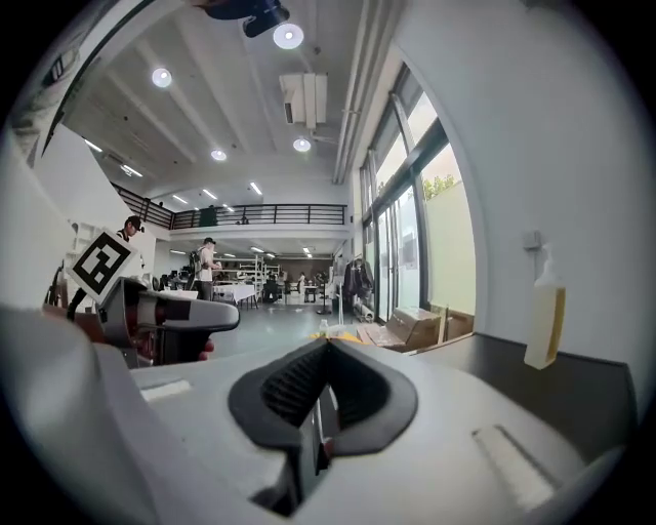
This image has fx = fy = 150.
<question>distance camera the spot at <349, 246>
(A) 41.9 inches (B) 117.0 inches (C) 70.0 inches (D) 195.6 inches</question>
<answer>(D)</answer>
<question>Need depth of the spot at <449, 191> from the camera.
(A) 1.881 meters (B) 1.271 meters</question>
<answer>(B)</answer>
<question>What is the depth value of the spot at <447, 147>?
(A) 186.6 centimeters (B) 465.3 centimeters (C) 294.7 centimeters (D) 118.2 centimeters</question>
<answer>(D)</answer>
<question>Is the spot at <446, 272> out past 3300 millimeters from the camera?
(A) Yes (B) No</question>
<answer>(B)</answer>
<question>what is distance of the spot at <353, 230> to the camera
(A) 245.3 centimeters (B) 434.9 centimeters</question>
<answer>(B)</answer>
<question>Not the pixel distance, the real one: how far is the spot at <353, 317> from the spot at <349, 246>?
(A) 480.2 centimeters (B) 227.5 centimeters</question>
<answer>(B)</answer>
